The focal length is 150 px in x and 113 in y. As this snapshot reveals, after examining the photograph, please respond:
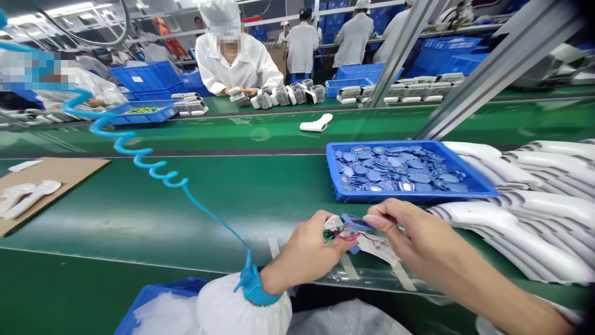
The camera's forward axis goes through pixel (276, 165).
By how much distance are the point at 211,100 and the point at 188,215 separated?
3.751 ft

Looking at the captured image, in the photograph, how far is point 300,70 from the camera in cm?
261.4

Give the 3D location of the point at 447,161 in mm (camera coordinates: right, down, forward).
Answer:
(351, -11, 298)

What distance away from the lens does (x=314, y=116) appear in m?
0.75

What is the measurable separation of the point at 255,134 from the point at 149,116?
0.71m

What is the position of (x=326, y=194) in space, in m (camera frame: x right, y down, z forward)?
(0.117, 0.094, 0.348)

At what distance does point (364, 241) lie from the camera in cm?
22.8

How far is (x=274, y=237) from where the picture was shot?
0.28 m

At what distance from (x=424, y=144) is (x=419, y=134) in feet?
0.14

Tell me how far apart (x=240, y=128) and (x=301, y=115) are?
2.195ft

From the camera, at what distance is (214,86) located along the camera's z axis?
3.072 feet

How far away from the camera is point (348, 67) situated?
1.73 metres

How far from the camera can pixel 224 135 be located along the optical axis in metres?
1.25

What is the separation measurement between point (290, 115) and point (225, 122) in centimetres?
71.0

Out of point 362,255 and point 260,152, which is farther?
point 260,152

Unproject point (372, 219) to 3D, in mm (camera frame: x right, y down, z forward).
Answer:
(125, 94, 190)

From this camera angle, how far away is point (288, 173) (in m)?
0.40

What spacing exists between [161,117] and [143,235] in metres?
0.70

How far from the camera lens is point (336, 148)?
14.56 inches
